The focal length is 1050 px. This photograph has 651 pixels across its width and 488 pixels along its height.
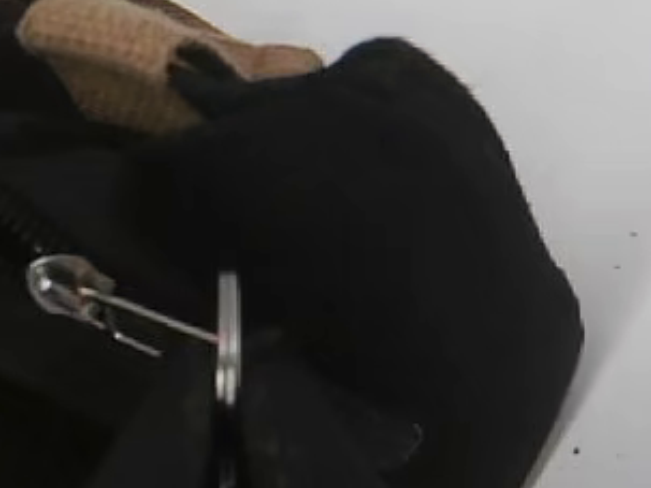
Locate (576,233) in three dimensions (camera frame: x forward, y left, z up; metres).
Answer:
(0.308, -0.071, 0.003)

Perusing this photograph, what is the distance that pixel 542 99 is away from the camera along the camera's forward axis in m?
0.324

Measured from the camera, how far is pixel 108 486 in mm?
87

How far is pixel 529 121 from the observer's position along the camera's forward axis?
32.2 cm

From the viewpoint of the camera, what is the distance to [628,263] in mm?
302

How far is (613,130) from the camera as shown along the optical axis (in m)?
0.316

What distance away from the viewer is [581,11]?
0.331 meters

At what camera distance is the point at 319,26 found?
0.349 metres

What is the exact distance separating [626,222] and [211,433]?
0.230 meters

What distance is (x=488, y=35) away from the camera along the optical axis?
33.5 centimetres

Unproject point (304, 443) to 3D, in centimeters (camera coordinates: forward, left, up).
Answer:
(9.5, 0.2, -1.8)

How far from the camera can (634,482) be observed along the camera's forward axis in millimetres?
283

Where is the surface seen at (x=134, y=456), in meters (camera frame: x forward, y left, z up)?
(0.092, 0.017, -0.019)
